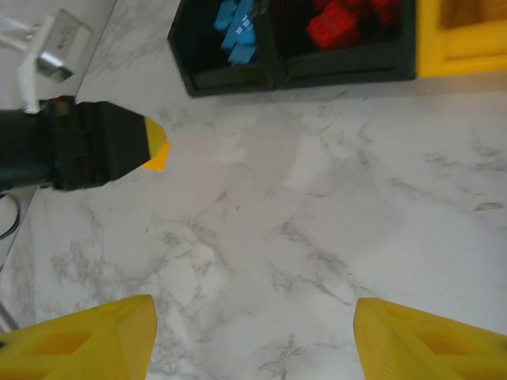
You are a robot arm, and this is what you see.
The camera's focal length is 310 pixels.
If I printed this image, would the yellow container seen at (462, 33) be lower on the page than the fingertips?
no
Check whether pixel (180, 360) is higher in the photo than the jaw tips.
no
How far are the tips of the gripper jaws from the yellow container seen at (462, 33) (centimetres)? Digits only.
21.3
